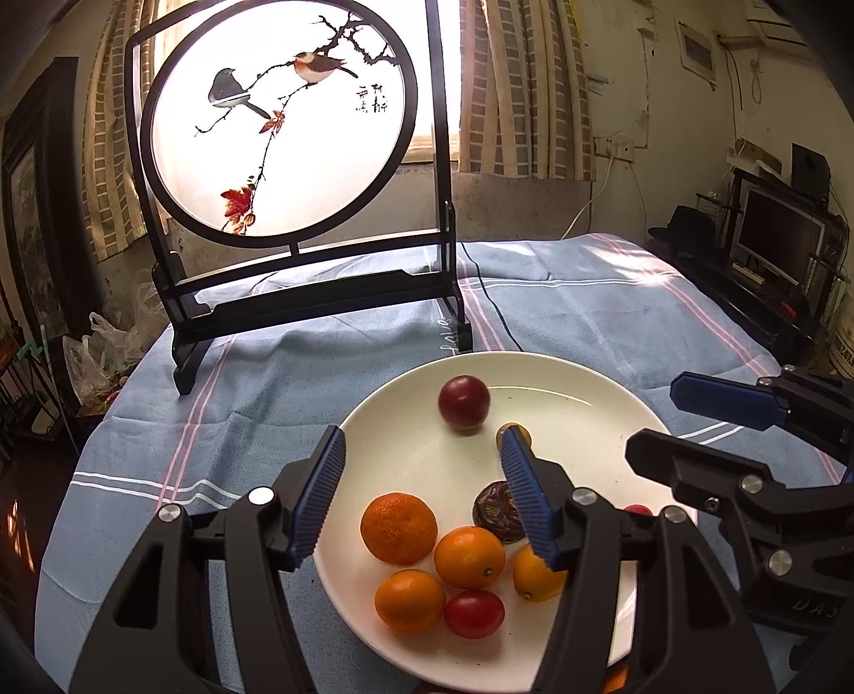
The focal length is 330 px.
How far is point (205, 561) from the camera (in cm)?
6.0
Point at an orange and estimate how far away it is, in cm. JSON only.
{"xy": [469, 555], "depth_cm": 14.0}
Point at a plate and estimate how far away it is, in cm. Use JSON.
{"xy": [579, 418], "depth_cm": 24.4}
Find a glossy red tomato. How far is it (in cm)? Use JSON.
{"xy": [464, 399], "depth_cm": 23.4}
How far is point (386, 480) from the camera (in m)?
0.216
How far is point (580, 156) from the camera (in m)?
0.748
